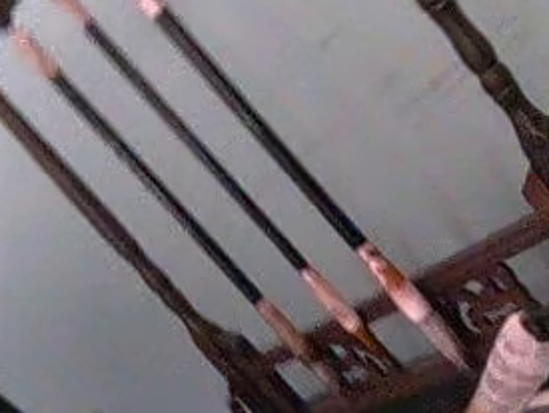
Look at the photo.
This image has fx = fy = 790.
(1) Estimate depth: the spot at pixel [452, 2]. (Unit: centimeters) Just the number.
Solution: 29.0
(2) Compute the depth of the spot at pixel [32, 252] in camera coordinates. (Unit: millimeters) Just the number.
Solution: 794
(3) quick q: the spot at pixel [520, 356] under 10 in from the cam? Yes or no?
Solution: Yes
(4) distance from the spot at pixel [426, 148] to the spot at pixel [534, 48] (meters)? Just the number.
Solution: 0.098
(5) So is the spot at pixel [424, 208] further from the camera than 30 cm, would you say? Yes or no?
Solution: Yes
